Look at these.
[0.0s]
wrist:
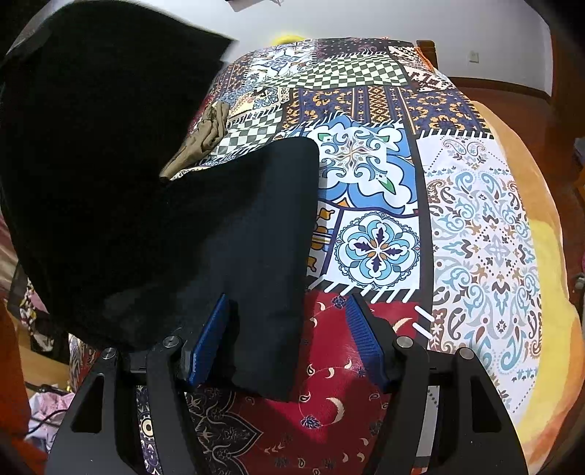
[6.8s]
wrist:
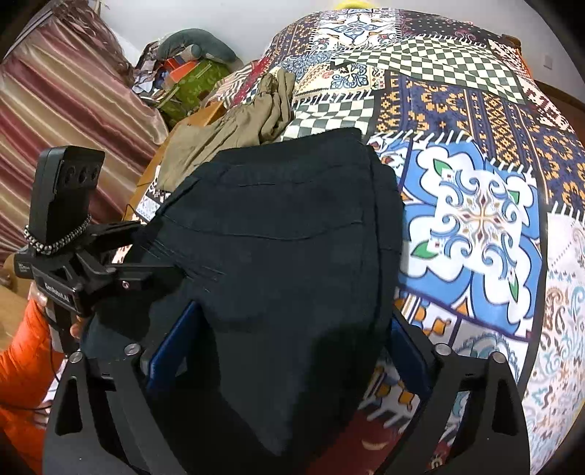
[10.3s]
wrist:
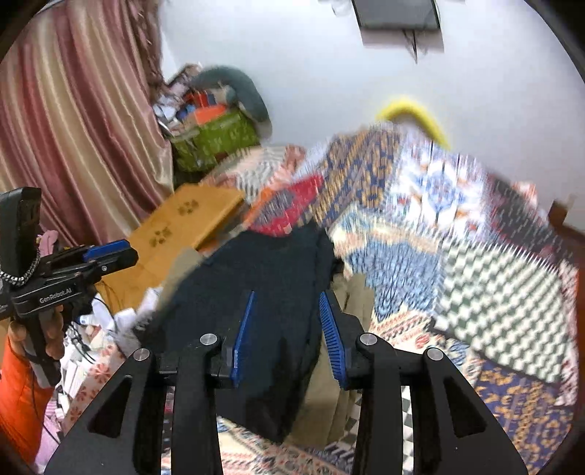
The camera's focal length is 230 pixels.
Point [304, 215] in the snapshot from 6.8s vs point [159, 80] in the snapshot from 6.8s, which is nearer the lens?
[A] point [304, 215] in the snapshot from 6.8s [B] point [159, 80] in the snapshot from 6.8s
A

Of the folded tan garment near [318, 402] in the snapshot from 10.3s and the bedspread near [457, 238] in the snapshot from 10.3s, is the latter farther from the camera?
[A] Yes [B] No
A

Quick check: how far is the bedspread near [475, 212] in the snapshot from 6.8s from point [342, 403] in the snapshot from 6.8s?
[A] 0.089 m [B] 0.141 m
B

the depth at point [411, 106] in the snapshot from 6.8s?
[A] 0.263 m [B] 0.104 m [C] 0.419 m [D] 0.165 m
D

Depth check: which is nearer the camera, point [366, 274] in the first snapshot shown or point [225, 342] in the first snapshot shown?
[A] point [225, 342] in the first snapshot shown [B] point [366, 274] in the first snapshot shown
A

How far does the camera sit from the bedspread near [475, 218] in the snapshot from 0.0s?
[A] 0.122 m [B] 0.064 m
A

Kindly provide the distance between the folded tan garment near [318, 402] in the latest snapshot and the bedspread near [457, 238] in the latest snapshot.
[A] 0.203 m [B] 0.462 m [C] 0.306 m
C

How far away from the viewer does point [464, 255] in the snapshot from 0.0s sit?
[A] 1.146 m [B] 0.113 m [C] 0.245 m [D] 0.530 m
B

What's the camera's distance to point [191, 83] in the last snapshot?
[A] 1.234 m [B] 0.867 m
A

